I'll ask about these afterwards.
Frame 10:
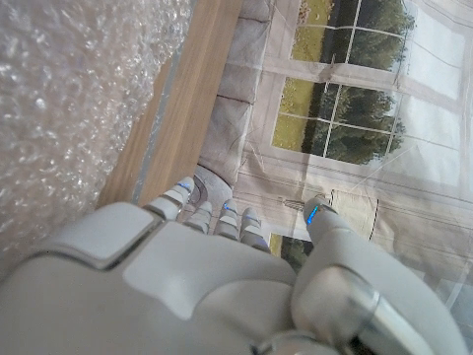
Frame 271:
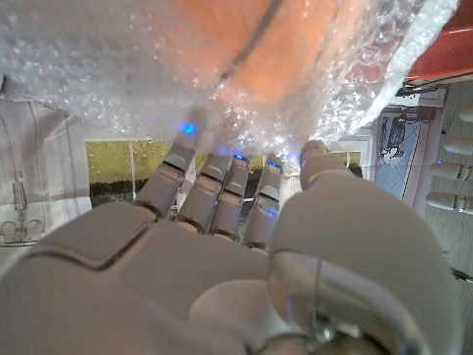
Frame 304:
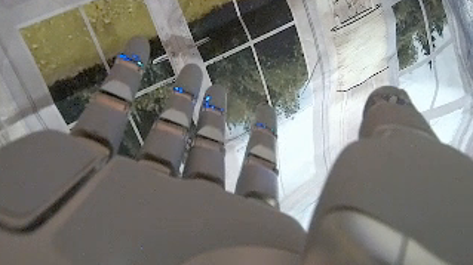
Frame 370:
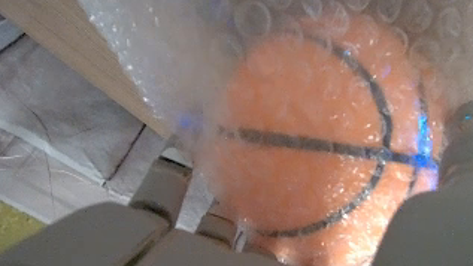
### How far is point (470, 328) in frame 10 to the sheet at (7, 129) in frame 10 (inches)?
30.7 in

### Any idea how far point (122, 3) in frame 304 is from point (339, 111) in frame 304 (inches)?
15.0 in

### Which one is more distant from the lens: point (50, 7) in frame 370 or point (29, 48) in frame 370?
point (29, 48) in frame 370

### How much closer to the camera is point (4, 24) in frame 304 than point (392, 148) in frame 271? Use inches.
12.5 in

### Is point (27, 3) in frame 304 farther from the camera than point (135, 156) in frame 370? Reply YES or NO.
NO

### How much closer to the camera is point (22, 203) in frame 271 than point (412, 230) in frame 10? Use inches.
4.5 in

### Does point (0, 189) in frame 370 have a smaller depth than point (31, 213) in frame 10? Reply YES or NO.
NO

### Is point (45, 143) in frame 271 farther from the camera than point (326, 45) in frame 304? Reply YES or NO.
NO

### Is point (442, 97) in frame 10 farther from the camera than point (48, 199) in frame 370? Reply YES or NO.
YES

